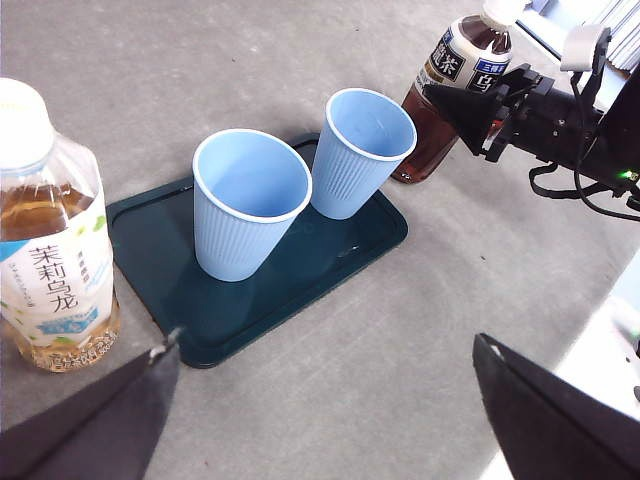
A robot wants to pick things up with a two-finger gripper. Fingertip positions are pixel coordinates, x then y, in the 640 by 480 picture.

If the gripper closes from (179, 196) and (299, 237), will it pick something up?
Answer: Yes

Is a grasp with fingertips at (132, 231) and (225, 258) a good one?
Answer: No

